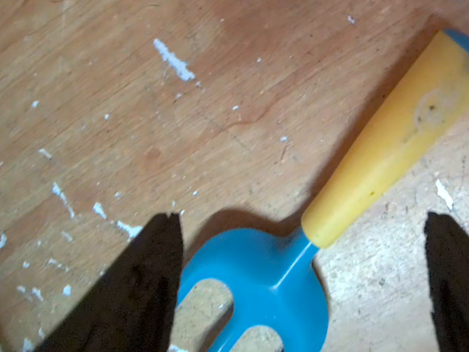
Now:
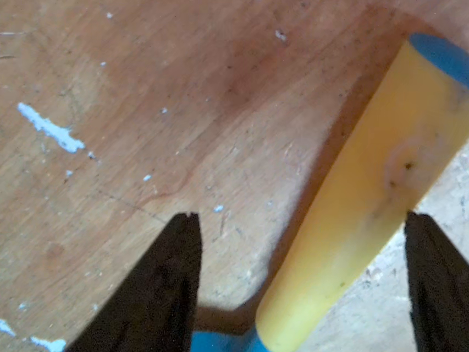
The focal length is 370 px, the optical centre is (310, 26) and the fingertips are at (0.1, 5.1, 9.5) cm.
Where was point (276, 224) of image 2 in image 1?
[324, 157]
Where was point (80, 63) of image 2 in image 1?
[206, 17]
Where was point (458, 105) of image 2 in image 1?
out of view
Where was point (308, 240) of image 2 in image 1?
[351, 160]
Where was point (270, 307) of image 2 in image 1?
[315, 210]
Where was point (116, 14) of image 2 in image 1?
out of view
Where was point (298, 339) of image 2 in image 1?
[333, 234]
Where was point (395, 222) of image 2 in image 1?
[418, 147]
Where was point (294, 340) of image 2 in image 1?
[330, 235]
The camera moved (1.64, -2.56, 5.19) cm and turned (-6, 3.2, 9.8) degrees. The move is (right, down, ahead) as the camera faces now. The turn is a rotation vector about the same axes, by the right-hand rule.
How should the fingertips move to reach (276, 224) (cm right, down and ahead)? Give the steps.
In image 1: (324, 157)
Lens distortion: small
Corrected for the turn = (324, 157) rotated by (6, -3.2, -9.8) degrees = (321, 112)
Disparity in y = 112 - 224 = -112 px
Pixels from centre = 112 - 26 = 86 px
Depth = (focal length * move down - pixels from centre * move ahead) / disparity = (370 * (-2.56) - 86 * 5.19) / (-112) = (-947.2 - 446.34) / (-112) = -1393.54 / (-112) = 12.4 cm
Right of the camera ~ -1.1 cm
Down from the camera ~ 6.2 cm
From the fingertips = (right, down, depth) - fingertips = (-1.1, 6.2, 12.4) - (0.1, 5.1, 9.5) = (-1.2, 1.1, 2.9) cm
Between the fingers? no
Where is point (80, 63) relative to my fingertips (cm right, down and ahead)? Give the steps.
In image 1: (206, 17)
Lens distortion: small
Corrected for the turn = (206, 17) rotated by (6, -3.2, -9.8) degrees = (179, -2)
Disparity in x = 179 - 80 = 99 px
Pixels from centre = 179 - 310 = -131 px
Depth = (focal length * move right - pixels from centre * move ahead) / disparity = (370 * 1.64 - (-131) * 5.19) / 99 = (606.8 - (-679.89)) / 99 = 1286.69 / 99 = 13.0 cm
Right of the camera = (x - centre x) * depth / focal length = (80 - 310) * 13.0 / 370 = -8.1 cm
Down from the camera = (y - centre y) * depth / focal length = (63 - 26) * 13.0 / 370 = 1.3 cm
From the fingertips = (right, down, depth) - fingertips = (-8.1, 1.3, 13.0) - (0.1, 5.1, 9.5) = (-8.2, -3.8, 3.5) cm
Between the fingers? no
